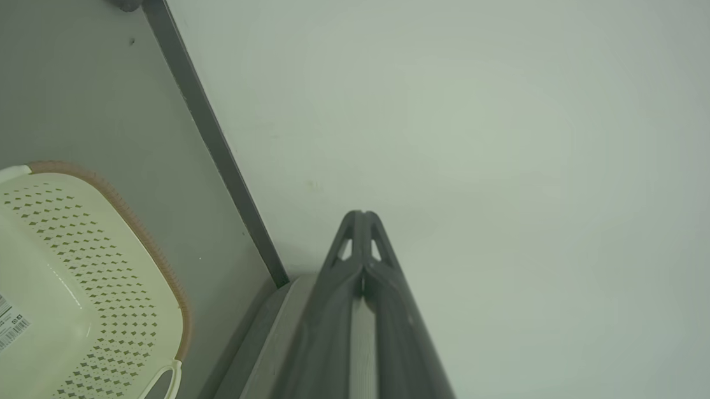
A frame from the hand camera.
is the surface at 50,302 more distant from the lens than the surface at 511,301
True or false?
=> False.
What is the distance between the camera and the surface at 696,321, in centimetres? Digits only.
=> 68.7
Identify whichever of the surface at 68,135 and the surface at 421,273 lies farther from the camera.
=> surface at 421,273
Now determine: the surface at 170,276 or the surface at 586,310, which is farther from the camera?
=> surface at 586,310
How far are the surface at 421,273 and the surface at 68,135 from each other, in centimetres? Digits only.
=> 74.1
what is distance between the surface at 696,321 and the surface at 586,310
Answer in centimetres. Digits only.
=> 26.6
